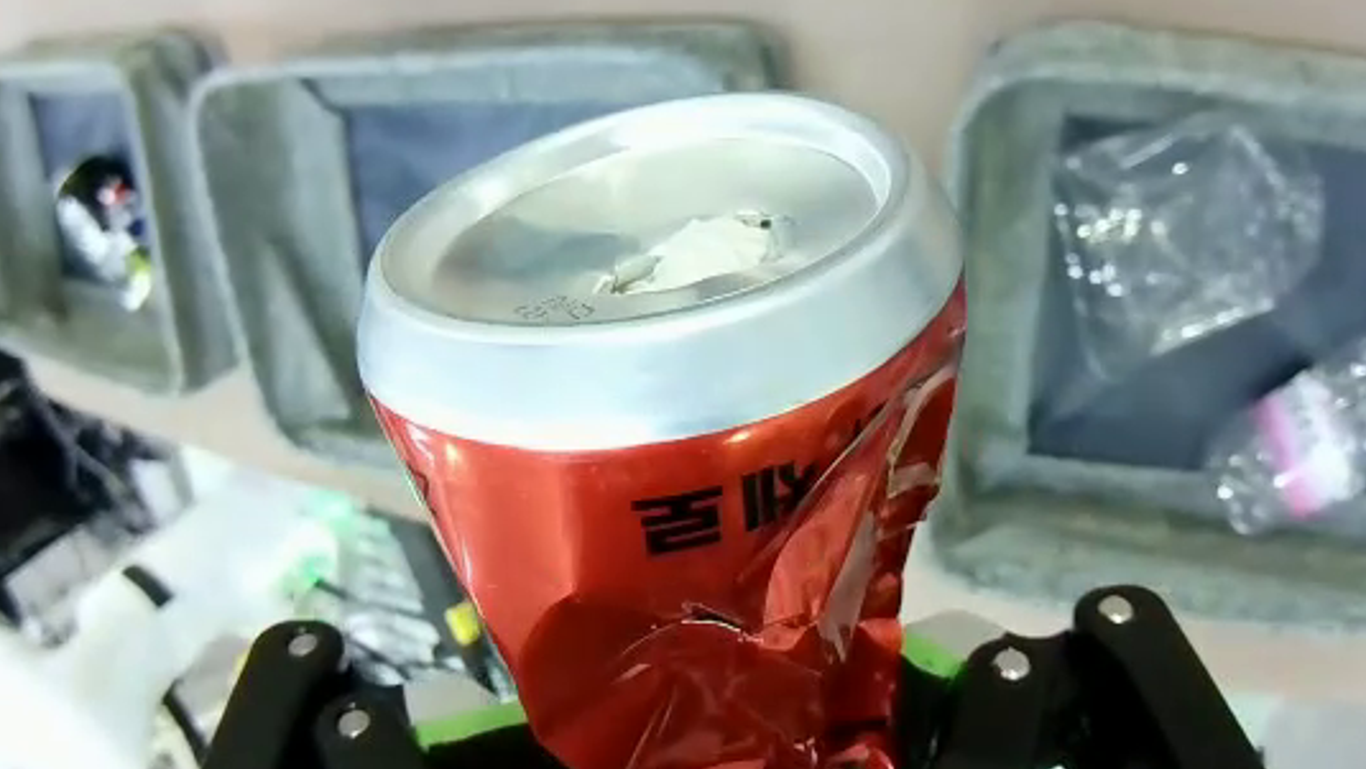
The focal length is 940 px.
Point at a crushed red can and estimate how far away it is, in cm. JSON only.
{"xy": [662, 335], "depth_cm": 7.8}
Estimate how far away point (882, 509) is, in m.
0.095
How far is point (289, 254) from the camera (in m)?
0.504
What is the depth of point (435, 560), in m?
0.792
